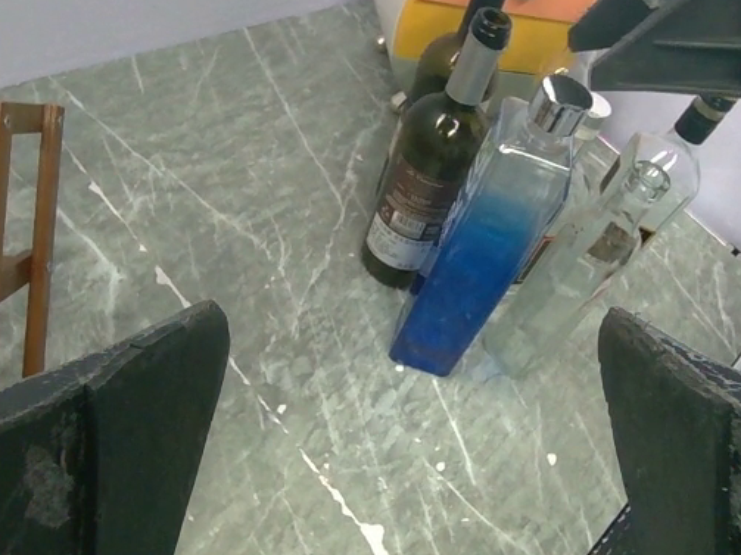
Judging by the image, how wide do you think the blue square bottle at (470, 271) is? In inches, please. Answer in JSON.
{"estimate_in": 2.3}
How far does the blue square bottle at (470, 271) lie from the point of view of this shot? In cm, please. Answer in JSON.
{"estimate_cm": 46.8}
